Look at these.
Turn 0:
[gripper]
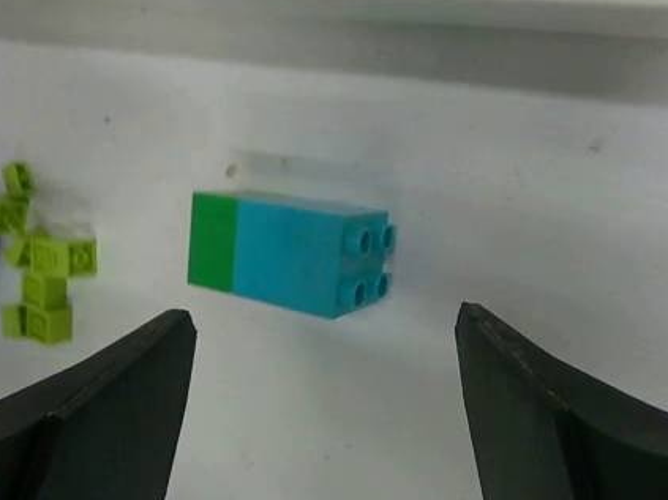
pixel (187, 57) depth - 0.241 metres.
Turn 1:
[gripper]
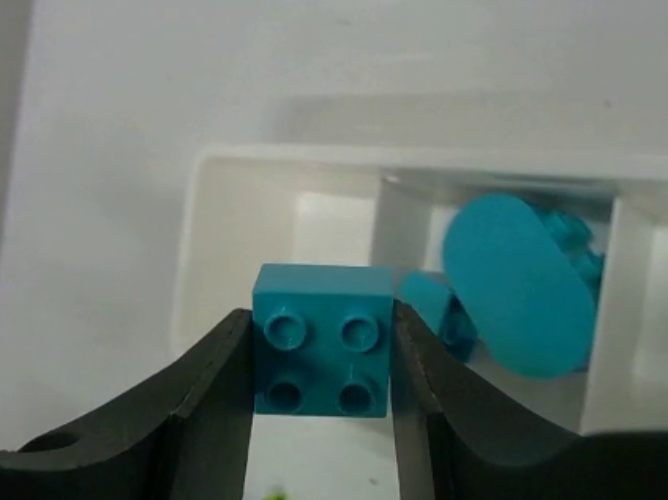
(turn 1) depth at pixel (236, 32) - 0.359 metres.
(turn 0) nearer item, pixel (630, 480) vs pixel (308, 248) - Pixel (630, 480).
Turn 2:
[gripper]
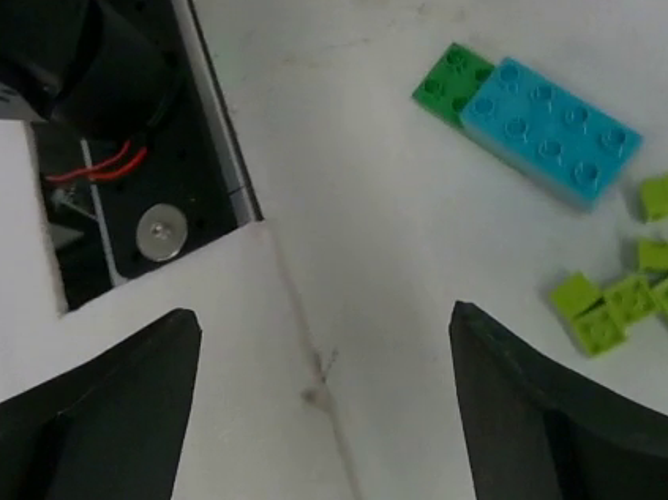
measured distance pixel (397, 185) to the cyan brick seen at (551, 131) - 0.075 metres.
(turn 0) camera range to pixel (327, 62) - 0.211 metres.
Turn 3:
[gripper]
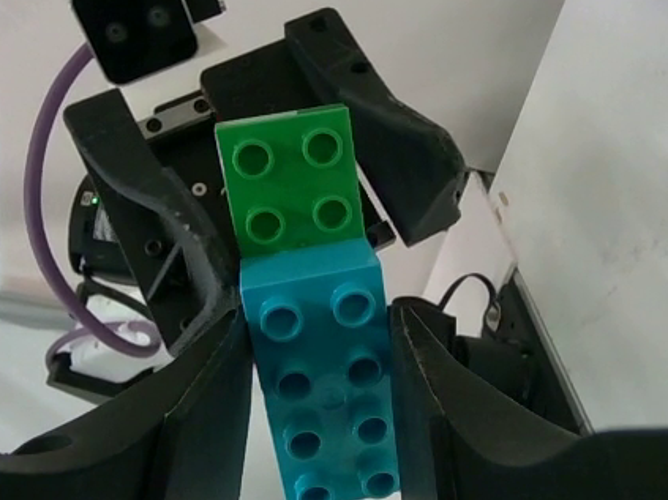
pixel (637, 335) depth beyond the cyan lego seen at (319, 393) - 0.241 metres.
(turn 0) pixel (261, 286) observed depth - 0.196 metres.
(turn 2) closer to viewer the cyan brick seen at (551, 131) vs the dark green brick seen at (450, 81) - The cyan brick.
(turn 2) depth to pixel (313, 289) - 0.290 metres.
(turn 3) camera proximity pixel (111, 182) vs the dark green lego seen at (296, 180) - The dark green lego seen at (296, 180).
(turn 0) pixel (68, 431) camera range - 0.086 metres.
